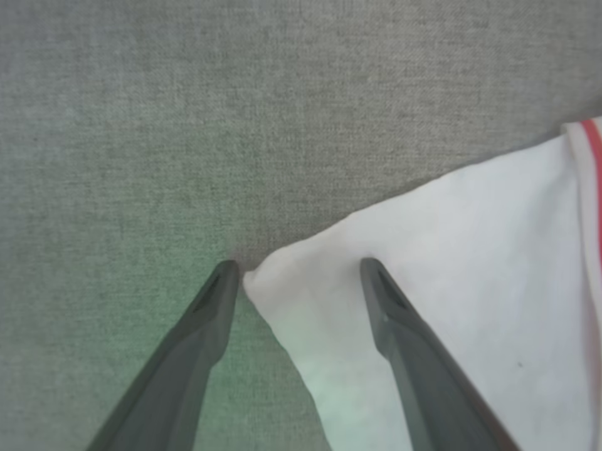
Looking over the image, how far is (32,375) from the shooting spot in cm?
10.9

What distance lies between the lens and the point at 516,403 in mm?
110

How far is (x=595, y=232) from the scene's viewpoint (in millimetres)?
98

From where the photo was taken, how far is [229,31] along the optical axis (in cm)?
9.3

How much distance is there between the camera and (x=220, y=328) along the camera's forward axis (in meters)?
0.08

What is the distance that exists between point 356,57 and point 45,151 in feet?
0.34

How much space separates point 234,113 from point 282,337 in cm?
7.6

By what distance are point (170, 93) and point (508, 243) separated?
0.12m

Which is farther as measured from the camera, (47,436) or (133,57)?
(47,436)

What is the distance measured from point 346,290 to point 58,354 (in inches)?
4.06

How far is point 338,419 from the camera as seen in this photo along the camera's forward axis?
0.11 metres

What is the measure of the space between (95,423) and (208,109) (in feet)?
0.40

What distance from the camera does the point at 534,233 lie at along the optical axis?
0.10m

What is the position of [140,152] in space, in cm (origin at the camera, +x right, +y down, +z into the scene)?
(-5.1, -2.3, 9.6)

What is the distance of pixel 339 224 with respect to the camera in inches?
3.99

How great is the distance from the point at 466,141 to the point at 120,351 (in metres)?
0.14

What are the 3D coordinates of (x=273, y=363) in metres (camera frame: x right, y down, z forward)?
(-0.010, 0.049, 0.109)

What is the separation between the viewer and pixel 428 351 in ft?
0.22

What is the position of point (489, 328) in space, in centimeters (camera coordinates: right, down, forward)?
(6.4, 3.5, 10.4)
